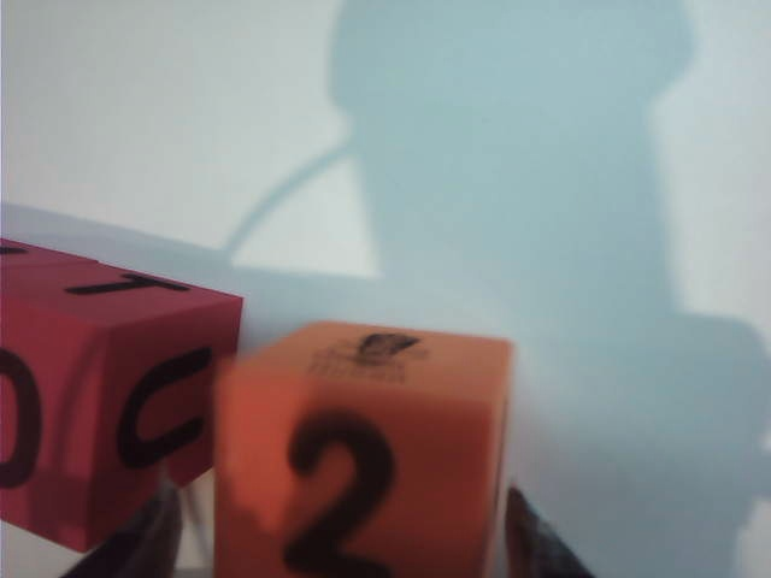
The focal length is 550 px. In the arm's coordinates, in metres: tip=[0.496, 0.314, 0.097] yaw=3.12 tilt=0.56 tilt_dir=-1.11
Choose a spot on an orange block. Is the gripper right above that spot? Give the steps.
Orange block: pixel (363, 447)
Going straight down, the gripper lands at: (341, 500)
Error right in the image ≈ 0.005 m
Error up in the image ≈ 0.010 m
Image right, in the arm's axes = (cos(yaw), sin(yaw)) = (cos(3.12), sin(3.12)) = (-1.000, 0.022)
Image up, in the arm's axes = (-sin(yaw), cos(yaw)) = (-0.022, -1.000)
Move = error right · image right + error up · image up = 0.005 · (-1.000, 0.022) + 0.010 · (-0.022, -1.000) = (-0.005, -0.010) m
New position = tip + move = (0.496, 0.314) + (-0.005, -0.010) = (0.491, 0.304) m
Distance to move = √((-0.005)² + (-0.010)²) = 0.011 m
Lined up (within 0.02 m)? 0.011 < 0.02, so yes
